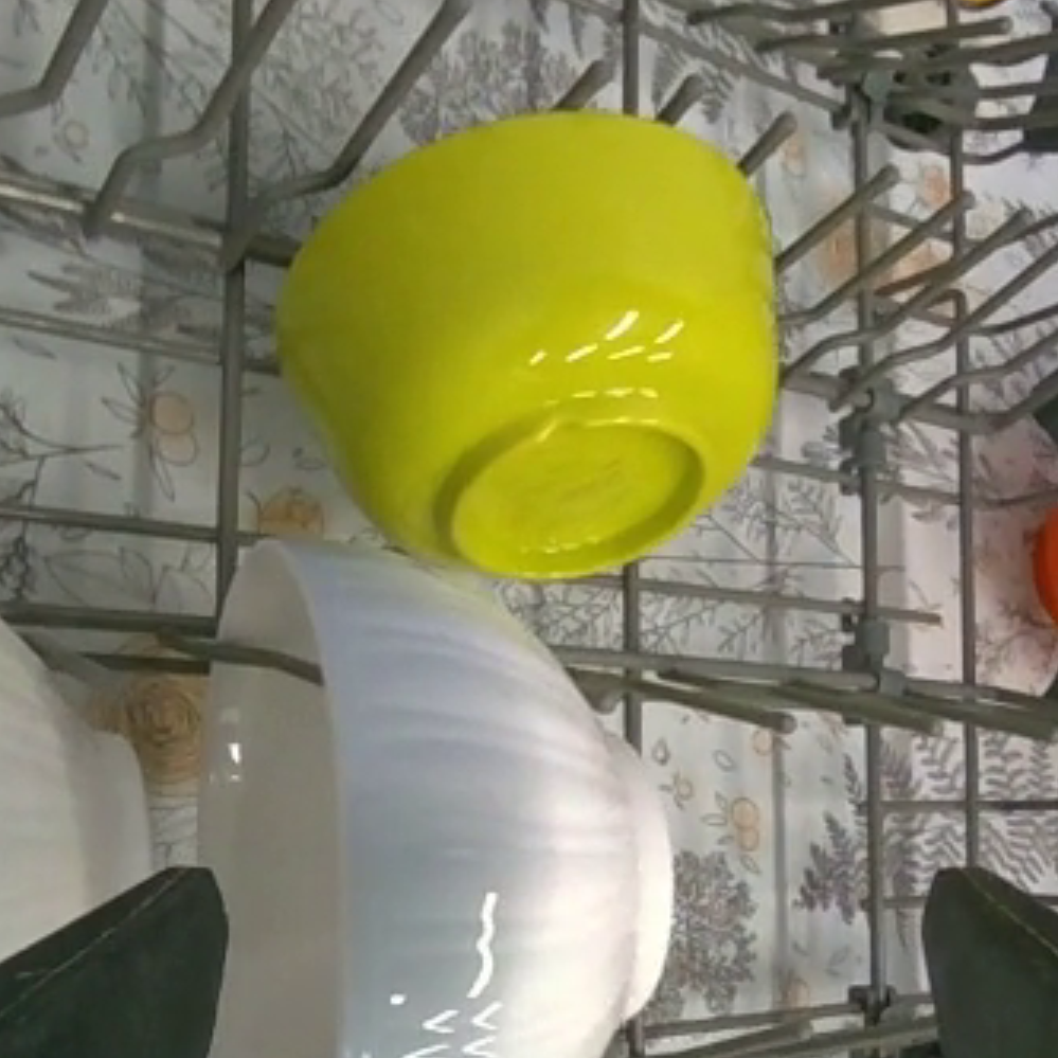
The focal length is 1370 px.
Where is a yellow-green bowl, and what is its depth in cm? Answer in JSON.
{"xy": [522, 309], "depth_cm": 25.2}
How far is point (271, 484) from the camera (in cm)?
33.8
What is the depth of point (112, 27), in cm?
32.4
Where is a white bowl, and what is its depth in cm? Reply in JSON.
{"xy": [430, 811], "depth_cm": 18.4}
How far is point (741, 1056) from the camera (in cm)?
40.7
